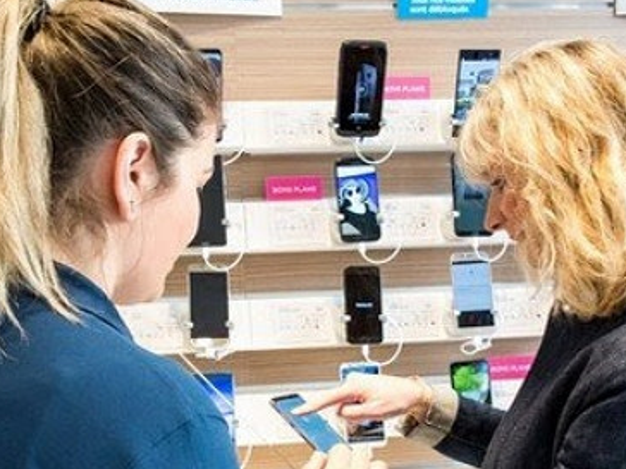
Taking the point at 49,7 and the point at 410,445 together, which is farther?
the point at 410,445

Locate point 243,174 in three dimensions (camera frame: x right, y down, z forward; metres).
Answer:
(-0.16, -0.13, 1.91)

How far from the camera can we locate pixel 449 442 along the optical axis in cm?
137

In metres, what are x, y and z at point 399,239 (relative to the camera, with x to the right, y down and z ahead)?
(0.19, 0.01, 1.88)

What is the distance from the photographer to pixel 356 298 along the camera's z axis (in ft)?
6.04

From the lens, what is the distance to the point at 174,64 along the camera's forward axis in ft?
2.32

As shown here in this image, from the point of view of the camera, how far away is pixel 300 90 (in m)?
1.92

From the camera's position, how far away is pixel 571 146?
97cm

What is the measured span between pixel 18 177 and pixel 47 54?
106 millimetres

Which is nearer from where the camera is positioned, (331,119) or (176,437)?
(176,437)

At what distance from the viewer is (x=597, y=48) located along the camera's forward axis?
1017 millimetres

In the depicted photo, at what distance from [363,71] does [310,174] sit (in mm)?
273

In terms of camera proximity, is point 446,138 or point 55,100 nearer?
point 55,100

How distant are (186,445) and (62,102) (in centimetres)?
28

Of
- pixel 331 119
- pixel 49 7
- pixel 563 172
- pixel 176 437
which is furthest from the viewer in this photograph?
pixel 331 119

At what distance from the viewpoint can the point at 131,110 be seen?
0.68m

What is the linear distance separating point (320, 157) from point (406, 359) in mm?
513

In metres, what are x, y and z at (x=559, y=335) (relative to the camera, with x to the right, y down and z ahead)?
(0.30, 0.12, 1.05)

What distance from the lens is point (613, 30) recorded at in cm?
200

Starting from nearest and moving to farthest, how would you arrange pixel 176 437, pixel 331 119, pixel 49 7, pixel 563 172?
1. pixel 176 437
2. pixel 49 7
3. pixel 563 172
4. pixel 331 119

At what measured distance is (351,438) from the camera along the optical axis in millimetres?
1819

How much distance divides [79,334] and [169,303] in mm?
1281

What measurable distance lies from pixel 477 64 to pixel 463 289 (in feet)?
1.58
